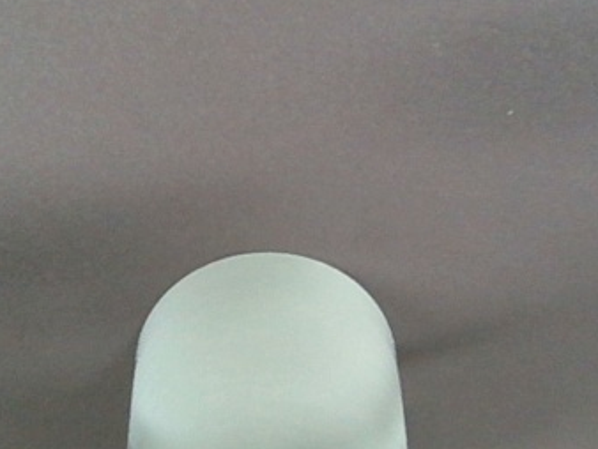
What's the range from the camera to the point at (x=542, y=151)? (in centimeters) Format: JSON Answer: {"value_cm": 18.6}
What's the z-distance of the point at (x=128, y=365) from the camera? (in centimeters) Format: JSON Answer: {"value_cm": 19.8}
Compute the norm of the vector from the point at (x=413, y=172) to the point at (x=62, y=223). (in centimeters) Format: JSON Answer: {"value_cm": 9.5}
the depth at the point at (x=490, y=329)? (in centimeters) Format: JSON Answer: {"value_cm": 20.3}
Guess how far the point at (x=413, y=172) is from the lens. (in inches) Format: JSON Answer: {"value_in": 7.3}
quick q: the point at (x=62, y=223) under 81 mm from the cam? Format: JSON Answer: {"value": false}
